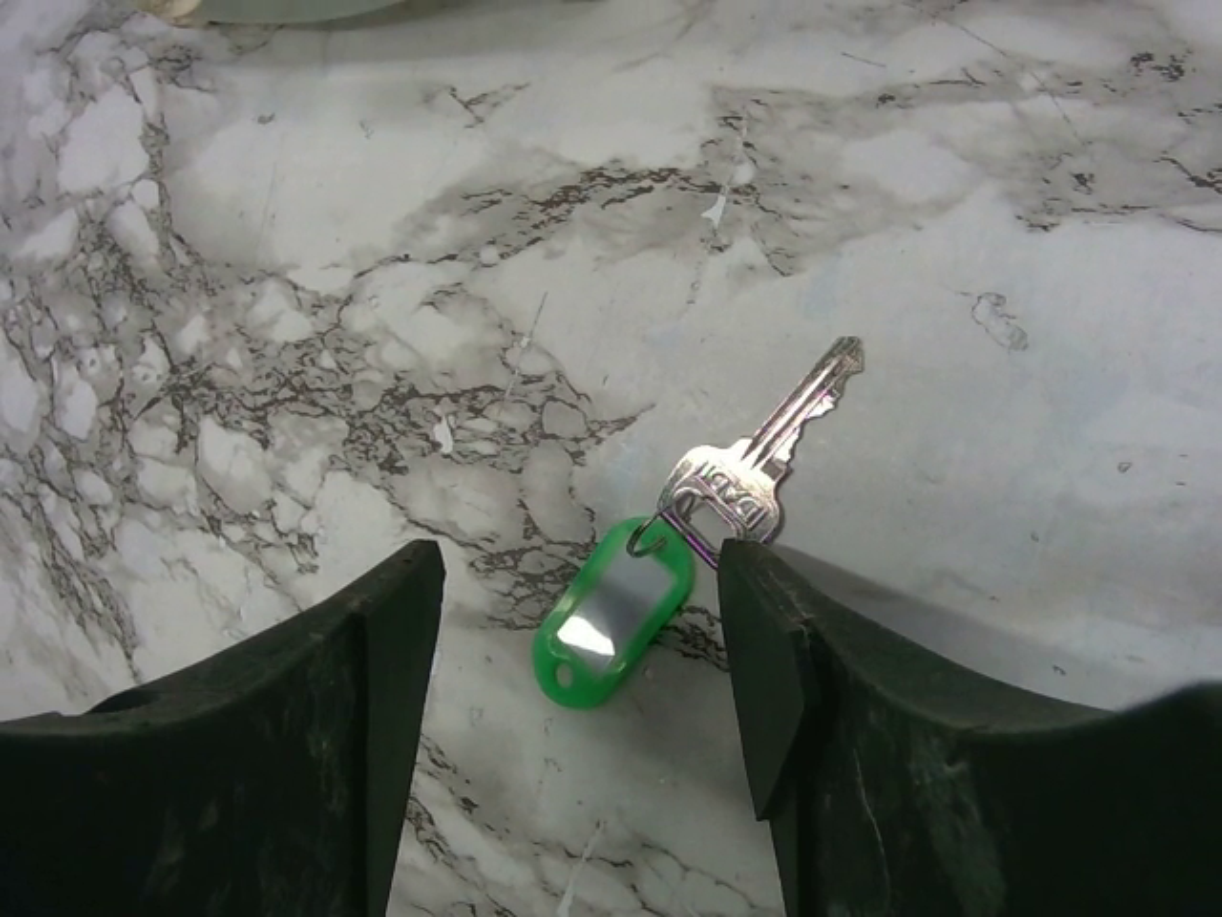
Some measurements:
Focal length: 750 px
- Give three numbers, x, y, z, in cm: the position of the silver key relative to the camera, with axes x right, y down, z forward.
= [2.5, 0.3, 15.5]
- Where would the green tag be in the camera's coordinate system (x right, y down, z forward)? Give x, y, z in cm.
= [0.1, 3.0, 16.3]
